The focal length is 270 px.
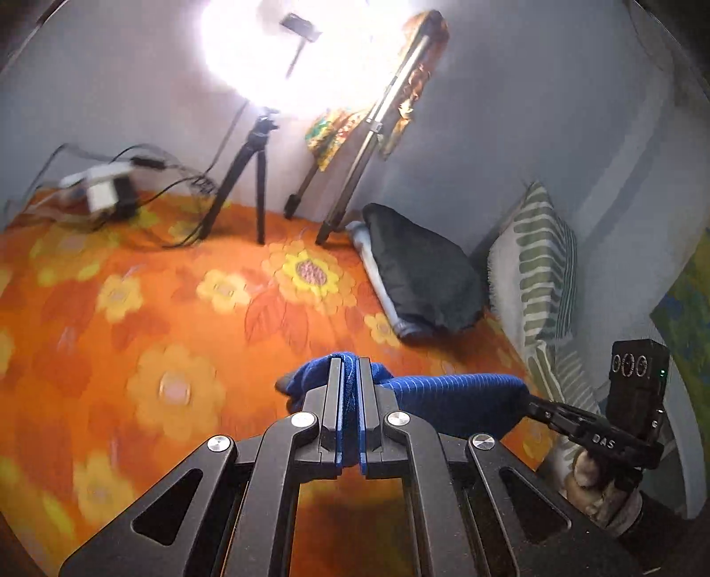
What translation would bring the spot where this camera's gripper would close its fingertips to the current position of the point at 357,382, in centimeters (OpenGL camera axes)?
(0.3, -0.1, 2.3)

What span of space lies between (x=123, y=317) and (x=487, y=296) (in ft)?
2.92

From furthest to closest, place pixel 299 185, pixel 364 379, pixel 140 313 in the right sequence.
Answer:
pixel 299 185
pixel 140 313
pixel 364 379

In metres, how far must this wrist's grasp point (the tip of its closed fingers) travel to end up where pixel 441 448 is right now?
0.07

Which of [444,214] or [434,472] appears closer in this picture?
[434,472]

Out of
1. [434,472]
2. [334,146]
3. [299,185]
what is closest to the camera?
[434,472]

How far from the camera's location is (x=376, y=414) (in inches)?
3.30

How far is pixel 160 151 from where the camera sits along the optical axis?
34.5 centimetres

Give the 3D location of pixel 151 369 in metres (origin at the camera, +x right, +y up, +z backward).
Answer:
(-0.202, -0.075, -0.216)

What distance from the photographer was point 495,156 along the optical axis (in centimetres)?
59.1

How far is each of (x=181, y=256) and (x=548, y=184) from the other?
1.08 meters

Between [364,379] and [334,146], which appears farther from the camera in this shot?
[334,146]

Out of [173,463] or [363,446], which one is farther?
[173,463]

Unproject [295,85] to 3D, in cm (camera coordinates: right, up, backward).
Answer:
(-9.0, 34.6, -34.9)

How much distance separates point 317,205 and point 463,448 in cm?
55.9

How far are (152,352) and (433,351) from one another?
0.43 m

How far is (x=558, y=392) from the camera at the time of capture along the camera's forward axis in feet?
1.91

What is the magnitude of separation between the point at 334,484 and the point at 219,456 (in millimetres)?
218

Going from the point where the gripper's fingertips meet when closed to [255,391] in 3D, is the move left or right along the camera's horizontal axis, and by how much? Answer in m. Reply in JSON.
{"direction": "left", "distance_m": 0.100}

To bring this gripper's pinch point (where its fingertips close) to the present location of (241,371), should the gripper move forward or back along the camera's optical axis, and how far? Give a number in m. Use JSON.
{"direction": "forward", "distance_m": 0.142}

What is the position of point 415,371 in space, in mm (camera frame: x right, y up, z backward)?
(101, -119, -405)

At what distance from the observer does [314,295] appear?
1.375 ft

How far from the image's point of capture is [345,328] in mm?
399

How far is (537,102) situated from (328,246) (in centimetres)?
69.6

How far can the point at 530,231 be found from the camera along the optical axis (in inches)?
27.87

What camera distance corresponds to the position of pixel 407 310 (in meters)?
0.43

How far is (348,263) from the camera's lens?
0.54 meters
